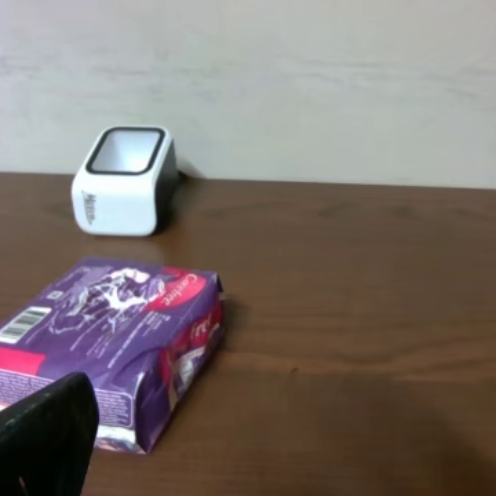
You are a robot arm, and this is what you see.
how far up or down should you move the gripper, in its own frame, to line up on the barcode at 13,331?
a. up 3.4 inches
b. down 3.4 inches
b.
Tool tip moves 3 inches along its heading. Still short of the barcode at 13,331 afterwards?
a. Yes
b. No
a.
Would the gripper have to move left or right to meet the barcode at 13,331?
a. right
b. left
b.
